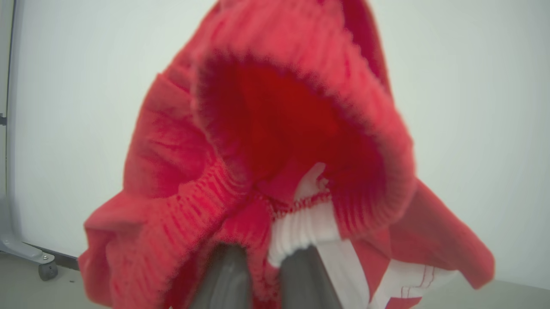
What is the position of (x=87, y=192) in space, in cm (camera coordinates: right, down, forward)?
(-58.7, 6.7, 63.5)

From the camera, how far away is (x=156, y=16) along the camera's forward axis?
20.64 inches

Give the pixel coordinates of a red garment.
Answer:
(275, 142)

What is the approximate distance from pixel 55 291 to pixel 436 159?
119.6 centimetres

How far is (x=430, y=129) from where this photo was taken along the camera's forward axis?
54.9 centimetres

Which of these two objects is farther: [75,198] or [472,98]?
[75,198]

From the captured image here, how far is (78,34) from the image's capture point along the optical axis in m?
0.53

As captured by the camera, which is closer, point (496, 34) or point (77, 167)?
point (496, 34)

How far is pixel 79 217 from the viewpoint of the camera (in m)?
0.65

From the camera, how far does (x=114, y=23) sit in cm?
52.7

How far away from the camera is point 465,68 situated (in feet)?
1.68

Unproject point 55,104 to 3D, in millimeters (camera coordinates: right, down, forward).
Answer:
(-644, -194, 580)

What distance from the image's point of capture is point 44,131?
0.59m

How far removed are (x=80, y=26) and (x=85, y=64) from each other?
3.74 inches

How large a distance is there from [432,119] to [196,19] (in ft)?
2.19

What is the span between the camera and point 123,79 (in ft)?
1.86

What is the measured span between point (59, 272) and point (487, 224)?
1.36m
